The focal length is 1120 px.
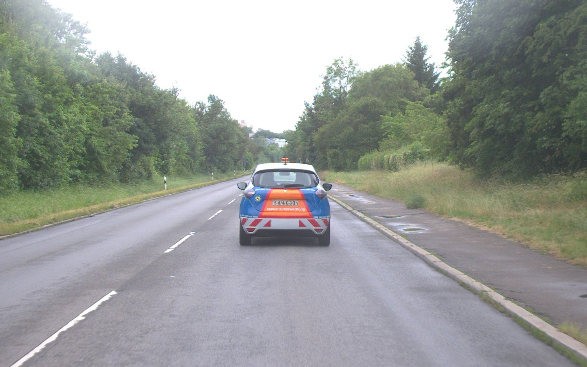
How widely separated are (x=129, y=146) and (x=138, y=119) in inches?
67.8

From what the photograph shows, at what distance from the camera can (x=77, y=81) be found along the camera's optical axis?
55.4 meters

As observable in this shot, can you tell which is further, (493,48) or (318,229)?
(493,48)

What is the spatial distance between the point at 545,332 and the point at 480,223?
15.5 m

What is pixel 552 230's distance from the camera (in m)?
20.5

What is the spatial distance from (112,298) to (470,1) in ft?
86.7

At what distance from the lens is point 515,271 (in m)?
15.5

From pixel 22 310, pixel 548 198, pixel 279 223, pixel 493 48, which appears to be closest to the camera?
pixel 22 310

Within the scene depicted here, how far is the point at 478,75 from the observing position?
43522 millimetres

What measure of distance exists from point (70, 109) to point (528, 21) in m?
24.8

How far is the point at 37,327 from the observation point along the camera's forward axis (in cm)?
1044

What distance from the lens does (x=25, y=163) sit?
46427 mm

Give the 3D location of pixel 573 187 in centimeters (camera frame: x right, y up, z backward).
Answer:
(698, -10, -2795)

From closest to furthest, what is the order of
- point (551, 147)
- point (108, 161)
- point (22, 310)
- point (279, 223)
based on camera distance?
point (22, 310)
point (279, 223)
point (551, 147)
point (108, 161)

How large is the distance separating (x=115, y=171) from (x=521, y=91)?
120 ft

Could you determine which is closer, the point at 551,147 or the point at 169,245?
the point at 169,245

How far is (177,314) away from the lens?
11257 millimetres

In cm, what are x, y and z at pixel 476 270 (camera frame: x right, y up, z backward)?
(256, -122, -1571)

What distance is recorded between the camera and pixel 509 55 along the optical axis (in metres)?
34.5

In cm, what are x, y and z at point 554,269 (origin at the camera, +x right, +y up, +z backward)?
(366, -120, -1571)

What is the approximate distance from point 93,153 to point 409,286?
48.2 meters

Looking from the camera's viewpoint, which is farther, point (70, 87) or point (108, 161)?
point (108, 161)

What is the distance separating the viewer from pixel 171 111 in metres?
75.3
